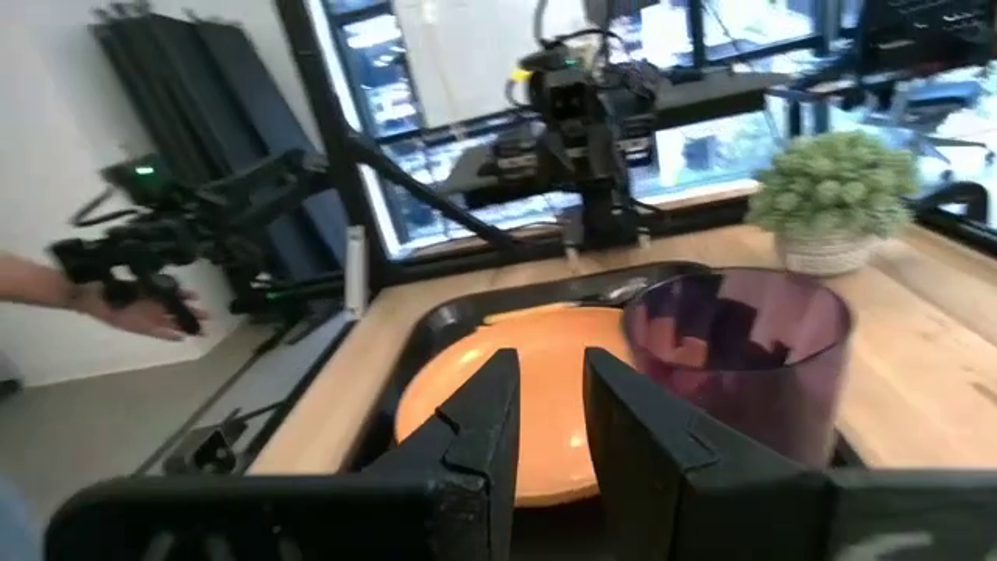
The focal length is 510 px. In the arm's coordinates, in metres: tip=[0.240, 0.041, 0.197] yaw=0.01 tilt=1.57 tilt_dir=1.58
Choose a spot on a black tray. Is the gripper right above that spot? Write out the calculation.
Black tray: at (558, 532)
Spot straight below the gripper: below the image
Error right in the image ≈ -0.022 m
Error up in the image ≈ 0.151 m
Image right, in the arm's axes = (cos(yaw), sin(yaw)) = (cos(0.01), sin(0.01)) = (1.000, 0.010)
Image up, in the arm's axes = (-sin(yaw), cos(yaw)) = (-0.010, 1.000)
Move = error right × image right + error up × image up = -0.022 × (1.000, 0.010) + 0.151 × (-0.010, 1.000) = (-0.024, 0.151) m
Goal = tip + move = (0.240, 0.041) + (-0.024, 0.151) = (0.216, 0.192) m
Length of the move = √((-0.024)² + 0.151²) = 0.153 m
Lined up (within 0.02 m)? 0.153 ≥ 0.02, so no
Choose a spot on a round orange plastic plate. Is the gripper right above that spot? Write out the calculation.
Round orange plastic plate: at (552, 334)
Spot straight below the gripper: below the image
Error right in the image ≈ -0.003 m
Error up in the image ≈ 0.373 m
Image right, in the arm's axes = (cos(yaw), sin(yaw)) = (cos(0.01), sin(0.01)) = (1.000, 0.010)
Image up, in the arm's axes = (-sin(yaw), cos(yaw)) = (-0.010, 1.000)
Move = error right × image right + error up × image up = -0.003 × (1.000, 0.010) + 0.373 × (-0.010, 1.000) = (-0.007, 0.373) m
Goal = tip + move = (0.240, 0.041) + (-0.007, 0.373) = (0.233, 0.414) m
Length of the move = √((-0.007)² + 0.373²) = 0.373 m
Lined up (within 0.02 m)? 0.373 ≥ 0.02, so no
